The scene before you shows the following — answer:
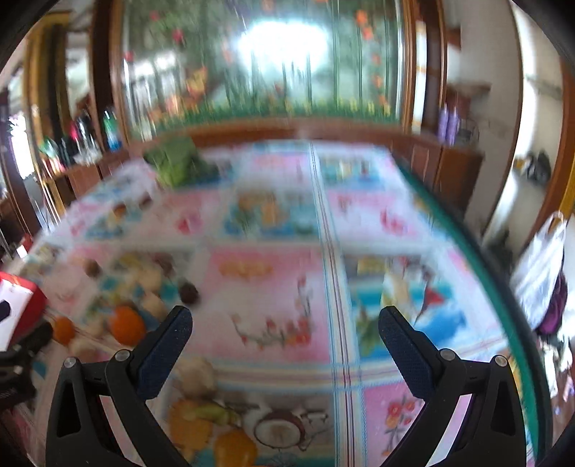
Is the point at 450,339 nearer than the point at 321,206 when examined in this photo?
Yes

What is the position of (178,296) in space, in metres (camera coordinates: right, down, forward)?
(-0.105, 0.060, 0.191)

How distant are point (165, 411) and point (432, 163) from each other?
1.466 metres

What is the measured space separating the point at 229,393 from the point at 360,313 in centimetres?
12.5

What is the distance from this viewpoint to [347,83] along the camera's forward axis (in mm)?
1040

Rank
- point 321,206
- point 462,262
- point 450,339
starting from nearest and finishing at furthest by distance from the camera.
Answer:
point 450,339
point 462,262
point 321,206

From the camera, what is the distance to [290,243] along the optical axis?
254mm

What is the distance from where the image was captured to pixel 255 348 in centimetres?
15.3

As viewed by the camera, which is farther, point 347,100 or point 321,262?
point 347,100

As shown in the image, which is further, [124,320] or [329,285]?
[329,285]

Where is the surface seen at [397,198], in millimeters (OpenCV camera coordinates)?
(188, -61, 346)

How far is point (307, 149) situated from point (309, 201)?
0.224 metres

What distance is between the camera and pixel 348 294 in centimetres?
19.5

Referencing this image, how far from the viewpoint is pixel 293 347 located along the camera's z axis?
155mm

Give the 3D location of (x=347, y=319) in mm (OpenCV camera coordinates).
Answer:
(51, 72, 172)

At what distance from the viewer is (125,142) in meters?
1.082

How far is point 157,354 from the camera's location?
0.066 meters

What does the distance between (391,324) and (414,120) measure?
1.502 m

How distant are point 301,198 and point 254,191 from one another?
0.081 metres

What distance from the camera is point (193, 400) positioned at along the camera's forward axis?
114mm

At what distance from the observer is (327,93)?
1.077 meters

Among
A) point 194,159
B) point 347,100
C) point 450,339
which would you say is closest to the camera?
point 450,339

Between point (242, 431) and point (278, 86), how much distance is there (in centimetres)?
134.2
